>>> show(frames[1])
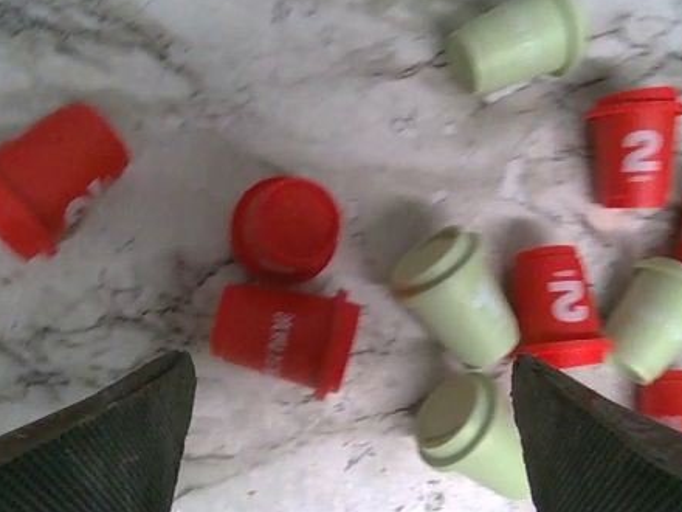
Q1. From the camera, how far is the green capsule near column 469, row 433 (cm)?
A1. 18.7 cm

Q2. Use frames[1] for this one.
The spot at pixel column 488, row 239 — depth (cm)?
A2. 23.3 cm

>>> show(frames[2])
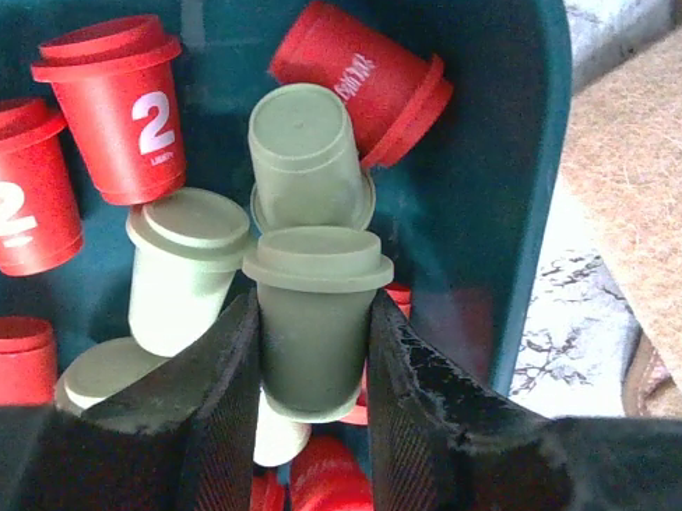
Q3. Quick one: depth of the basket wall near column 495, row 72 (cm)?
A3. 12.9 cm

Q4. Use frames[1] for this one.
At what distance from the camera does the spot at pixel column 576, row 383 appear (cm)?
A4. 11.6 cm

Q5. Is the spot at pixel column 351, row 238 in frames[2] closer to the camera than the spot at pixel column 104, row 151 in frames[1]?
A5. yes

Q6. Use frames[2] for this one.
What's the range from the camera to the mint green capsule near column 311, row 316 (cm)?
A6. 12.6 cm

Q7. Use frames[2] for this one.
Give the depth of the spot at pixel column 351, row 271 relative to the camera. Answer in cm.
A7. 12.4 cm

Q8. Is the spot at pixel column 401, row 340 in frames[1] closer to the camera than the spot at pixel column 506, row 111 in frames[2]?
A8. no

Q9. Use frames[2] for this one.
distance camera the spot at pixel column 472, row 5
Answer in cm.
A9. 12.7 cm

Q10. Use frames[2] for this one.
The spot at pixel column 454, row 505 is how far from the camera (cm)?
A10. 5.5 cm

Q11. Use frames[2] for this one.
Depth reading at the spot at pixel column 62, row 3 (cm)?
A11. 14.5 cm

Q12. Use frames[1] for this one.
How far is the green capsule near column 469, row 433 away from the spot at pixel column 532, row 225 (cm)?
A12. 9.1 cm

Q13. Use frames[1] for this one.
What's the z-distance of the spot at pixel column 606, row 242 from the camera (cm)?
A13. 24.5 cm

